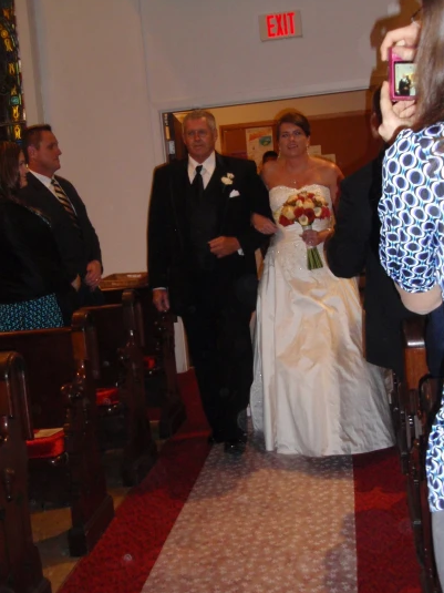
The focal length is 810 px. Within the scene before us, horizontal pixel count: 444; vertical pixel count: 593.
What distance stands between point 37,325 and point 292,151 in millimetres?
1981

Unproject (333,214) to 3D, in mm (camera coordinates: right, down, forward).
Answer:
(721, -530, 5261)

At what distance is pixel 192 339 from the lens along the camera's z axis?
498cm

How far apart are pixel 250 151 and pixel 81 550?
299 inches

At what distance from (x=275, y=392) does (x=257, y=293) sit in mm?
631

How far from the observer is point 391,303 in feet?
10.1

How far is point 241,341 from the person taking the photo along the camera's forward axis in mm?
4915

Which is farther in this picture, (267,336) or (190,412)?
(190,412)

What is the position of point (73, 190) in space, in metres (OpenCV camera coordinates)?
(-1.07, -0.77, 5.79)

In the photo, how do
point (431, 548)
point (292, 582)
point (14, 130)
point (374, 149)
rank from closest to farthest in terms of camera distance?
point (431, 548) → point (292, 582) → point (14, 130) → point (374, 149)

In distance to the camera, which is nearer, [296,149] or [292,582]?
[292,582]

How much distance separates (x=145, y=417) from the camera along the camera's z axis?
485 cm

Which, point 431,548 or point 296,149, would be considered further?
point 296,149

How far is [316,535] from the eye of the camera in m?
3.71

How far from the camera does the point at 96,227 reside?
763 cm

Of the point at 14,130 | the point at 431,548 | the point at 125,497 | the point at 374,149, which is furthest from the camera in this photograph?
the point at 374,149

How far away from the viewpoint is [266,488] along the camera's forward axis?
14.2 feet

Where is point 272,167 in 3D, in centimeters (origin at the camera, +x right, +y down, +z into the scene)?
(35, -89, 560)

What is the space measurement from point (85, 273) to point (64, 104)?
272 cm

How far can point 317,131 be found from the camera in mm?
10564

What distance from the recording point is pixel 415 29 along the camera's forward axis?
1461mm

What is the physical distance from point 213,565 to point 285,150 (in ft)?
9.10

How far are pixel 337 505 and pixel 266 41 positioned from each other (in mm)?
4568
